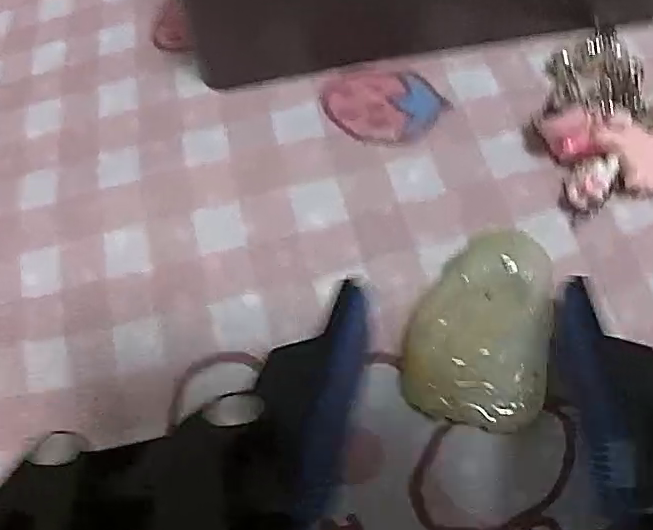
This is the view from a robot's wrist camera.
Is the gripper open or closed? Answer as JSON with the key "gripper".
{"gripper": "open"}
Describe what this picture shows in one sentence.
A gripper with two dark jaws is positioned around a shiny, pale green, stone-like object on a pink and white checked cloth, with a dark flat object and a pink and metallic trinket near the top.
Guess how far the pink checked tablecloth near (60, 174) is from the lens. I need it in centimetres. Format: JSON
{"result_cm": 15.3}
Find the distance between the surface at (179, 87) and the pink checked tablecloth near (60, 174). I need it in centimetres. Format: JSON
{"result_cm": 4.1}
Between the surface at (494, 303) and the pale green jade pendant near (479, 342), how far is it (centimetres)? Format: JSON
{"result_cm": 0.8}
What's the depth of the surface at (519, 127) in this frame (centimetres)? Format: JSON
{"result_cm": 14.7}
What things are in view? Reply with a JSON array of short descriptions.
["shiny pale green stone-like object", "pink and white checked cloth with printed designs", "pink and metallic trinket", "dark flat object", "black and blue gripper jaws"]
